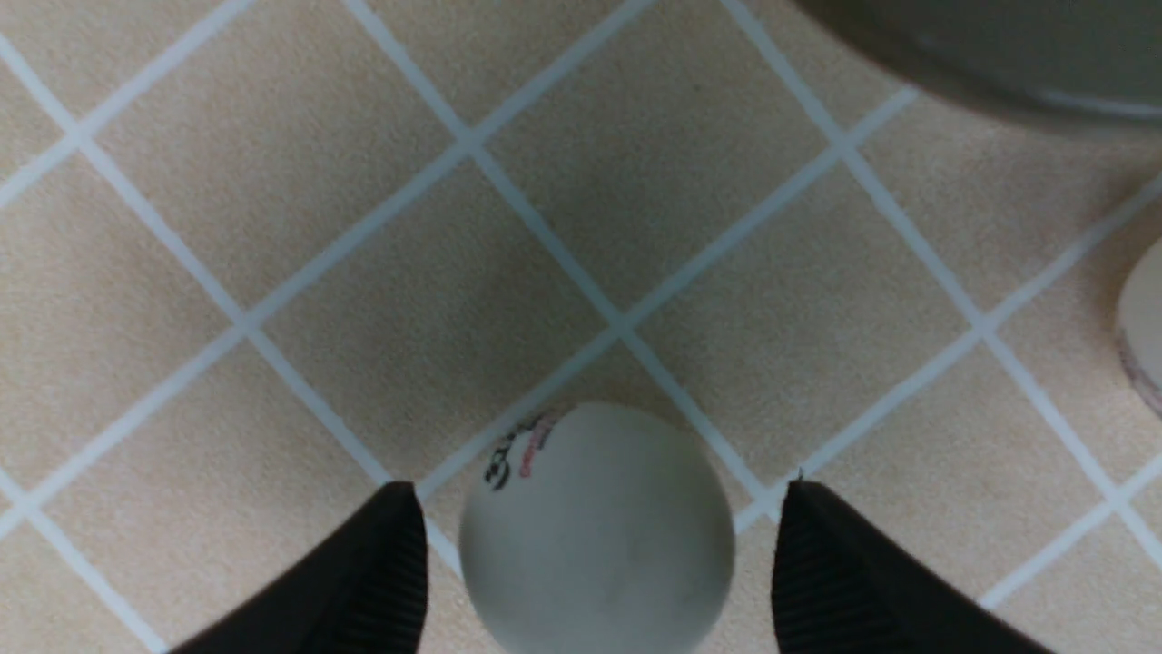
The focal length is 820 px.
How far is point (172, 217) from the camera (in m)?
0.13
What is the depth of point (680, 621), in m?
0.11
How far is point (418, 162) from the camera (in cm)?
13.3
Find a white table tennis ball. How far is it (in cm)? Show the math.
Position in the image: (599, 525)
Edges: (461, 528), (733, 528)
Span in pixels = 733 - 461 = 272 px
Actual span ~ 3.7 cm
Depth = focal length * actual span / span in pixels = 820 * 3.7 / 272 = 11.2 cm
